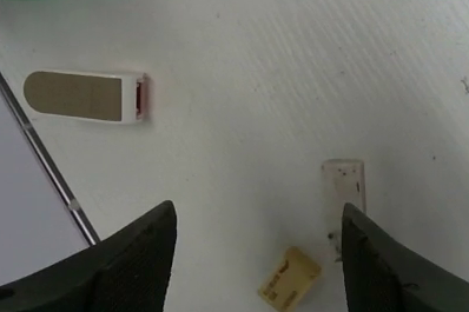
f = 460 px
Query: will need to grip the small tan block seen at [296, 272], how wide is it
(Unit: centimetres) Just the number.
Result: 2.0
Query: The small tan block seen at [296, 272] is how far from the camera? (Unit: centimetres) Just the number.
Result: 25.2
